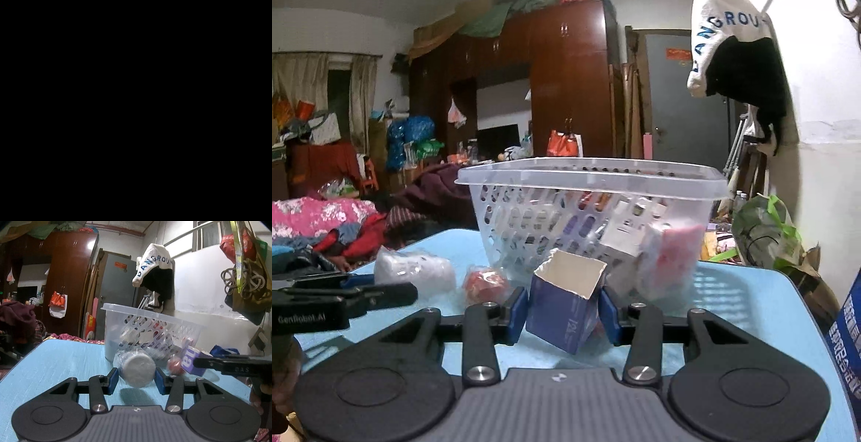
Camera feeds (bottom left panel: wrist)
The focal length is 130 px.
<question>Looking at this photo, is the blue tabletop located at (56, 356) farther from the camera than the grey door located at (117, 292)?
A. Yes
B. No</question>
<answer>B</answer>
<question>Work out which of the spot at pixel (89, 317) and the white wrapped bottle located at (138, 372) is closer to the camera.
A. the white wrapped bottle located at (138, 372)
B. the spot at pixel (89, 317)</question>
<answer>A</answer>
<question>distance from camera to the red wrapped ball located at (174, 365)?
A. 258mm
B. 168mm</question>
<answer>A</answer>
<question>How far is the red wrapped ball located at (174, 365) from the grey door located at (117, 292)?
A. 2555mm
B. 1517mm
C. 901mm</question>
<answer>A</answer>
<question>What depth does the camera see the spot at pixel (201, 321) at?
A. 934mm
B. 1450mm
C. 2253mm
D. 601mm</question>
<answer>A</answer>
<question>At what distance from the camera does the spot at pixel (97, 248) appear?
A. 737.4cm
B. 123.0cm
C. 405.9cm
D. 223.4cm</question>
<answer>D</answer>
